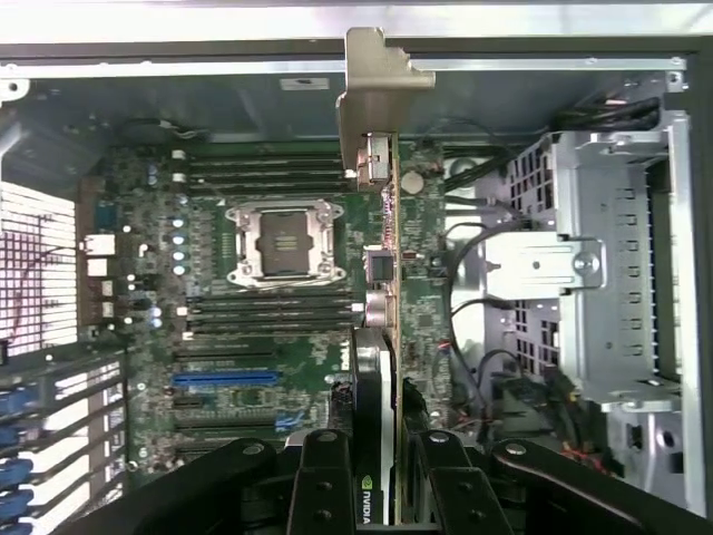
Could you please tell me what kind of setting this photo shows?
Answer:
Inside an open computer case
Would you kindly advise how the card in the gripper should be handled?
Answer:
Gently, by its edges, without bending it
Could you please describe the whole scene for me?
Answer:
A black gripper holds an NVIDIA graphics card upright above an open computer case. Below it is a green circuit board with a square metal processor socket, rows of dark slots and one blue slot. A silver metal cage and some dark cables are on the right, and a mesh panel and a row of slot openings are on the left.
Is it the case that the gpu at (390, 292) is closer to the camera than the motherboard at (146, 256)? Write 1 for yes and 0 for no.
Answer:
1
